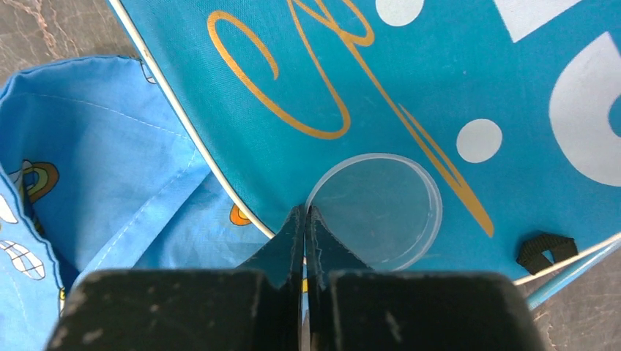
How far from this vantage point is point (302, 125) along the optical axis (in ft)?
0.446

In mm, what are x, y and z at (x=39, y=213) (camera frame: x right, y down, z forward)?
(-118, 16, 138)

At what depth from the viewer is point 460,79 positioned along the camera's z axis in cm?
13.2

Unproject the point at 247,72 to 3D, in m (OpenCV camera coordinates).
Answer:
(-0.024, -0.041, 0.125)

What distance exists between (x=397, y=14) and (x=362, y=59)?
2.1cm

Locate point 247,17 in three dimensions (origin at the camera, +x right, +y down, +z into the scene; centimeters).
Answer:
(-2.3, -5.9, 11.7)

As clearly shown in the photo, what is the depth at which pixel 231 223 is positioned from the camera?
0.158 metres

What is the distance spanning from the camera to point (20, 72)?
0.107 metres

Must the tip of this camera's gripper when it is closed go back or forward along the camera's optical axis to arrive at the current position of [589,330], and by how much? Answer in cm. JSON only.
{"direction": "forward", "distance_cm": 8.2}

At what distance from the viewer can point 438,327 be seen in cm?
3.0

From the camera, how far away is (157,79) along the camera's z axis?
0.121 metres

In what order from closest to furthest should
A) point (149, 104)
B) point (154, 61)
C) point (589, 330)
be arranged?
point (154, 61) → point (149, 104) → point (589, 330)

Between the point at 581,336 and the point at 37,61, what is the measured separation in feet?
1.222

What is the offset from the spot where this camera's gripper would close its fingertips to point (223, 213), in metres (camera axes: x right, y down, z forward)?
(-0.040, 0.001, 0.006)

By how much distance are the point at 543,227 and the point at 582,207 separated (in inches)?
0.74

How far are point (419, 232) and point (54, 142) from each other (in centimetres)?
17.3

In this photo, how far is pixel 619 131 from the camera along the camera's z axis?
135 millimetres

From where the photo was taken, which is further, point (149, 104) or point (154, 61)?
point (149, 104)

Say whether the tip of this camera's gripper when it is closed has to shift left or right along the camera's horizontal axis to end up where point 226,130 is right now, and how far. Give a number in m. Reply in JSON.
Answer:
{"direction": "left", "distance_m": 0.033}

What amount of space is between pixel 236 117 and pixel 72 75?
6.4 cm

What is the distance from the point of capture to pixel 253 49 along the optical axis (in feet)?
0.399

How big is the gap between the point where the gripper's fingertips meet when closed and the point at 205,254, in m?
0.054

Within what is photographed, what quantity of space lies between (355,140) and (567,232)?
4.64 inches

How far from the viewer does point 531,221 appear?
155 millimetres

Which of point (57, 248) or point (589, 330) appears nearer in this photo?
point (57, 248)

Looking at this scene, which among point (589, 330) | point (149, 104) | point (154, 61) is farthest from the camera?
point (589, 330)

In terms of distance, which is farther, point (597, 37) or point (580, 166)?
point (580, 166)
